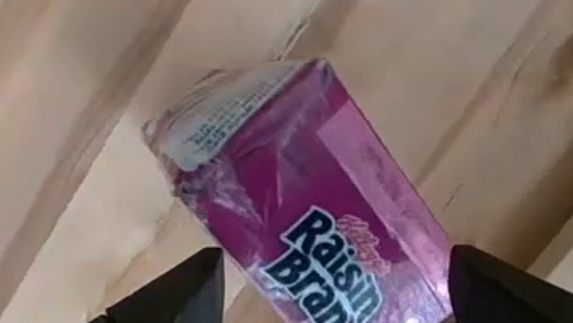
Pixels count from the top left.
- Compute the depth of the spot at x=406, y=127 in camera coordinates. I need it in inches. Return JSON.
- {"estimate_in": 9.5}
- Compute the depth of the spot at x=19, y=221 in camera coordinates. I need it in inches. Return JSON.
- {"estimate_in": 9.1}
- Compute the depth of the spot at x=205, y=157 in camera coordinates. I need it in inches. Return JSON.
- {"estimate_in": 4.4}
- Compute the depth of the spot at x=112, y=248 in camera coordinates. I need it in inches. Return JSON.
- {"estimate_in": 9.4}
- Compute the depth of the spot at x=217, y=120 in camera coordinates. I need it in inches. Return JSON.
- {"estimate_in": 4.9}
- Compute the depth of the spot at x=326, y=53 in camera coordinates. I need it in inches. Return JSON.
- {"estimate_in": 8.9}
